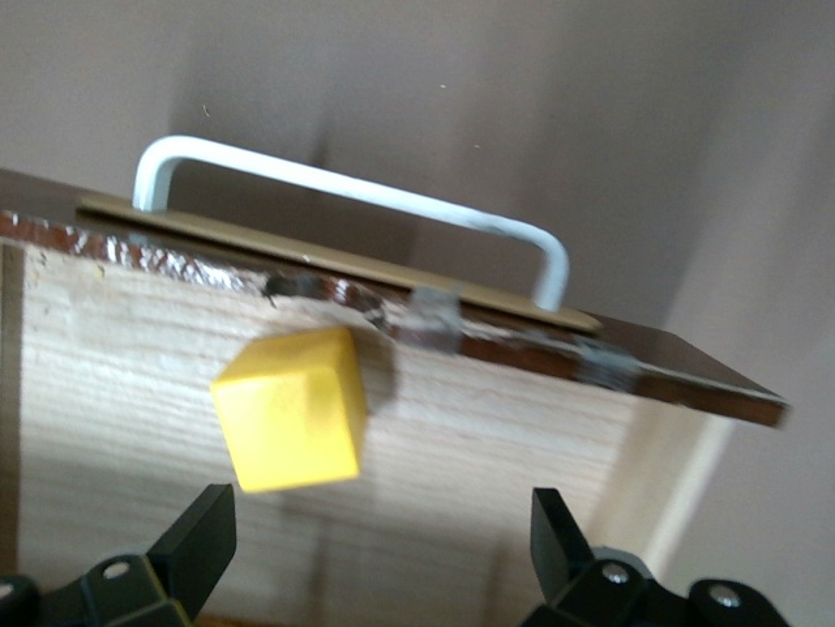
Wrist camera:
In the camera's view, which way would the yellow block @ (288, 397) need to slide to line up with the handle: right or left?
A. left
B. right
A
From the viewpoint of someone looking back toward the camera, is the yellow block @ (288, 397) right of the handle?
A. yes
B. no
B
